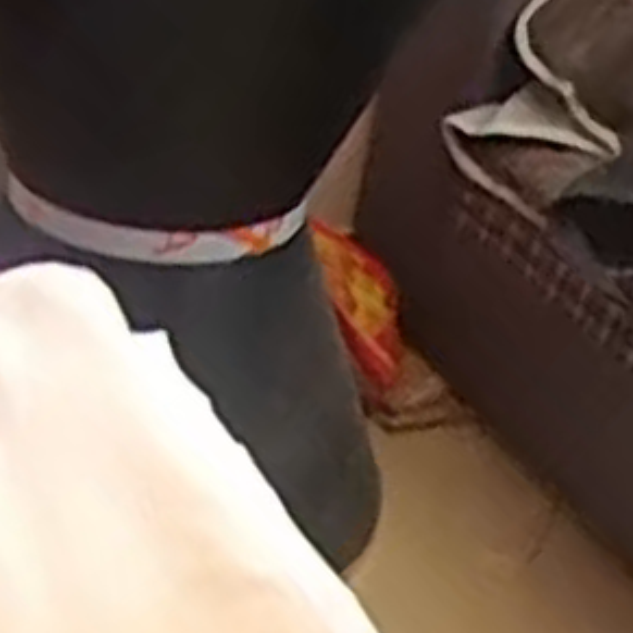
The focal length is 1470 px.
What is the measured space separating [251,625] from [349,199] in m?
1.364

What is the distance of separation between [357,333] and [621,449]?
488 millimetres

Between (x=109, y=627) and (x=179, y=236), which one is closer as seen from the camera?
(x=109, y=627)

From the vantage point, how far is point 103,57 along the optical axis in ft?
4.562

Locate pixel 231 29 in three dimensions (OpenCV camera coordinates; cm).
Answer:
(-8.6, -28.5, 149.8)

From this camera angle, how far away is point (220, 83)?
5.067 feet

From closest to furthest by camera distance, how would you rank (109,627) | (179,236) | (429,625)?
(109,627) → (179,236) → (429,625)

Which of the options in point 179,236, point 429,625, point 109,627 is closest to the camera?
point 109,627

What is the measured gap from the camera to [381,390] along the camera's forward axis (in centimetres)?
177.4

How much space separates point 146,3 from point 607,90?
0.559 metres

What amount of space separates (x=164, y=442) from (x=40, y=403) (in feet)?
0.200

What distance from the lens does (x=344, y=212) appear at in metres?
1.932

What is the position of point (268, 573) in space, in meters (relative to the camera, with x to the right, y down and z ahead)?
(-0.020, 0.107, 0.611)

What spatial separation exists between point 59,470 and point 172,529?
0.199 feet

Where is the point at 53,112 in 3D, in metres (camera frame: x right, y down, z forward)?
(-0.250, -0.194, 1.400)

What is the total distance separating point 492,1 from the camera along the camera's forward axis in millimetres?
1779

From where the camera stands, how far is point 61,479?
25.33 inches

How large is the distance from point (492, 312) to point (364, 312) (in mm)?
250

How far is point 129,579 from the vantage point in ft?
1.974

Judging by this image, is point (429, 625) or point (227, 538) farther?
point (429, 625)

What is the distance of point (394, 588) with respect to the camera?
5.556ft

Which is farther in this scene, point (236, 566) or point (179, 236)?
point (179, 236)

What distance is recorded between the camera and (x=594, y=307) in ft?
5.291
